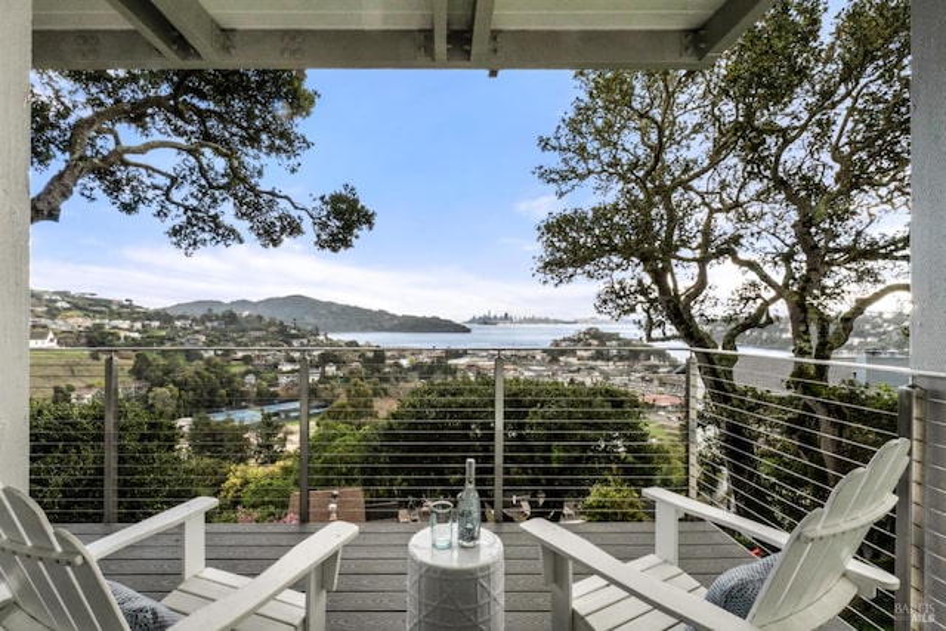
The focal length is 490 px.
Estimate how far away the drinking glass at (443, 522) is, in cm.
183.2
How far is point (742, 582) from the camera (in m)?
1.490
